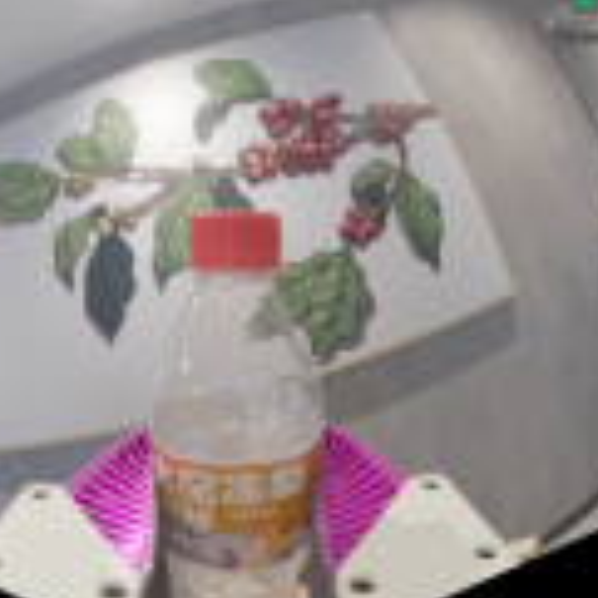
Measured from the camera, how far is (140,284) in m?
1.26

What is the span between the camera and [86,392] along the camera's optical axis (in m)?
1.20

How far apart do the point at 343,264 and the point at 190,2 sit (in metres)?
1.21

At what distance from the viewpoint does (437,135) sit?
4.595 feet

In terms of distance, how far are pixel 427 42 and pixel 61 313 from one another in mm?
1740

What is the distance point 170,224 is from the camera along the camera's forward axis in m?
1.29

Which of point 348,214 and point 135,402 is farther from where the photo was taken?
point 348,214

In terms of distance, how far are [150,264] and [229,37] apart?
3.167ft

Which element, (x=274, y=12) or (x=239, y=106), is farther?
(x=274, y=12)

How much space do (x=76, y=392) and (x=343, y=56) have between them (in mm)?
1501

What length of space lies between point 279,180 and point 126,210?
50.6 centimetres

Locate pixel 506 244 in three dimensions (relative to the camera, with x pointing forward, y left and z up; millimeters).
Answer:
(1395, -740, 171)

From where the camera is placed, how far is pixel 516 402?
1.32 m

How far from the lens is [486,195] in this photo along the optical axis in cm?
141.8

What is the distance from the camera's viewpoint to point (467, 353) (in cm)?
133.3

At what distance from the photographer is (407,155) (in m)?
1.38

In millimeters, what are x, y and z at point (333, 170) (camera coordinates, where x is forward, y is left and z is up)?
(1354, -119, 410)

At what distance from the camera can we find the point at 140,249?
1.28m

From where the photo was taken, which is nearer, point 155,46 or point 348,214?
point 348,214

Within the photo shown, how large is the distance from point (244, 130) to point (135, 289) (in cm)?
63.2

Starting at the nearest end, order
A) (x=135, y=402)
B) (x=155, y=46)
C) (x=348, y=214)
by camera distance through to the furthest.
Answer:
1. (x=135, y=402)
2. (x=348, y=214)
3. (x=155, y=46)

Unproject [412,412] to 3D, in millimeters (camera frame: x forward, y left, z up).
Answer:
(1298, -363, -358)

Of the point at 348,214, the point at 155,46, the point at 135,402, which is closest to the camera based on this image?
the point at 135,402
